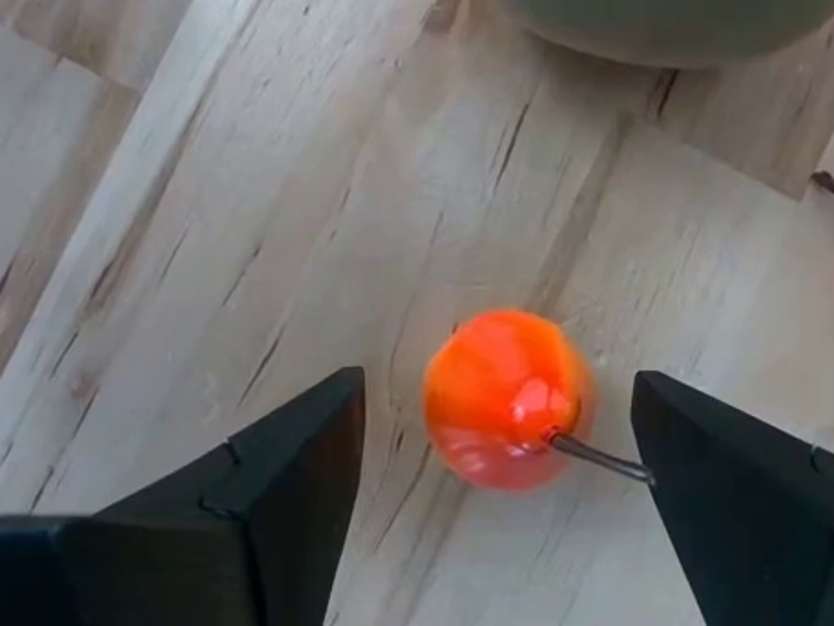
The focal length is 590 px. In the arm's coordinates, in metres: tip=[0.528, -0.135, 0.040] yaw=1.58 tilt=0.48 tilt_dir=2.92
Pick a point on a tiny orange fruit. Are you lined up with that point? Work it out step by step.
Tiny orange fruit: pixel (506, 402)
Spot straight below the gripper: (500, 405)
Offset right in the picture ~ -0.002 m
Offset up in the picture ~ 0.001 m
Picture right, in the arm's axes = (cos(yaw), sin(yaw)) = (cos(1.58), sin(1.58)) = (-0.009, 1.000)
Picture up, in the arm's axes = (-sin(yaw), cos(yaw)) = (-1.000, -0.009)
Move = offset right * picture right + offset up * picture up = -0.002 * (-0.009, 1.000) + 0.001 * (-1.000, -0.009) = (-0.001, -0.002) m
Goal = tip + move = (0.528, -0.135) + (-0.001, -0.002) = (0.527, -0.137) m
Distance to move = sqrt((-0.001)**2 + (-0.002)**2) = 0.002 m
Lined up (within 0.02 m)? 0.002 < 0.02, so yes
